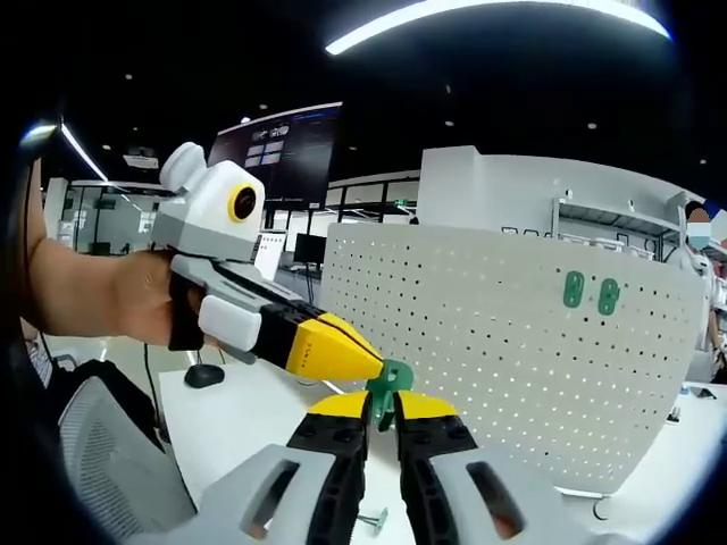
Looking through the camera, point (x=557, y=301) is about 237 millimeters away.
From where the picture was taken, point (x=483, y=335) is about 302 millimeters away.
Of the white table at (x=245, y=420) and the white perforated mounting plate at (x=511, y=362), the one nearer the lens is the white perforated mounting plate.
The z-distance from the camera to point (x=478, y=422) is 294 millimeters.
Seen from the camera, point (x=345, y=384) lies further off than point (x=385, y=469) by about 197 millimeters.
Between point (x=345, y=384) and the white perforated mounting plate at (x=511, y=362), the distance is 345 millimeters.
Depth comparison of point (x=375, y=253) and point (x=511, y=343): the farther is point (x=375, y=253).
